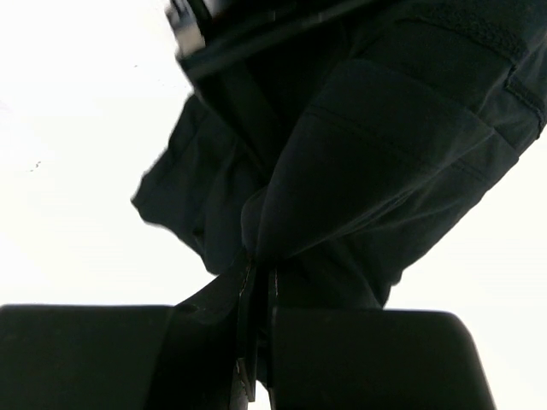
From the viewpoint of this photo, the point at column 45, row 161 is 0.232 meters away.
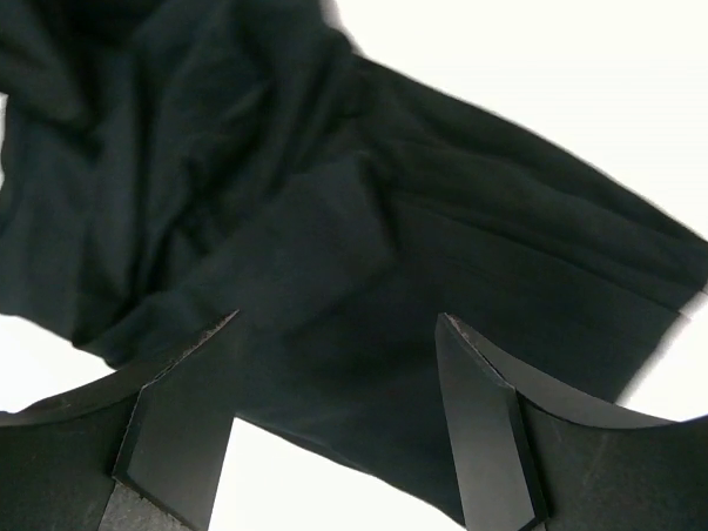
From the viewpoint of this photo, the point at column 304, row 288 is 0.241 meters away.
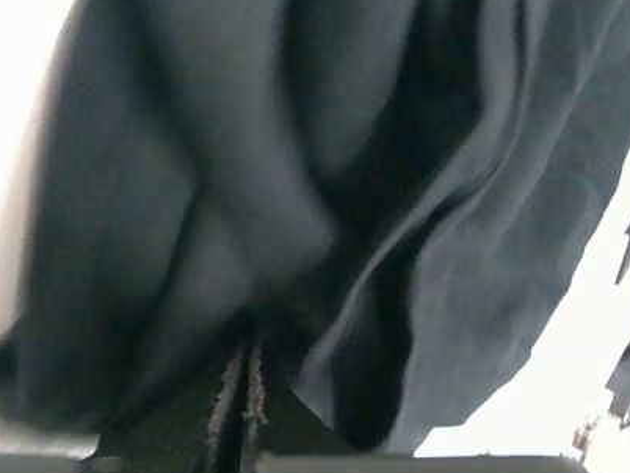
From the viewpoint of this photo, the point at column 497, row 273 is 0.192 meters away.
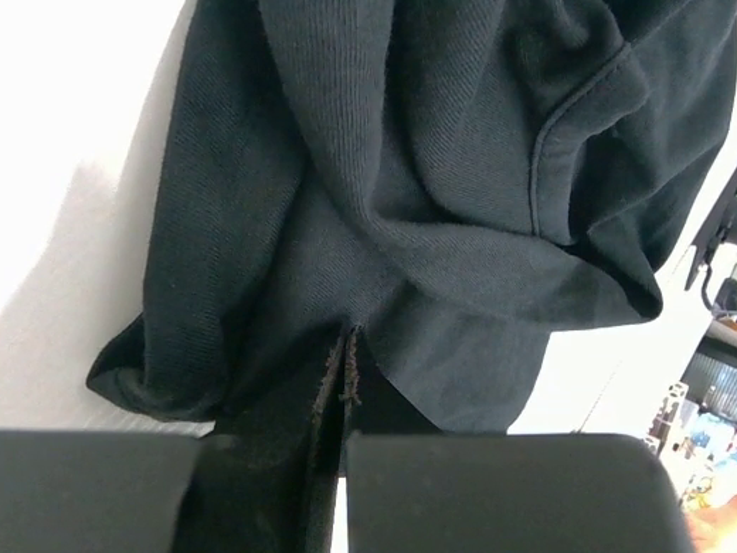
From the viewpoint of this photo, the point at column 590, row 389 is 0.445 meters away.
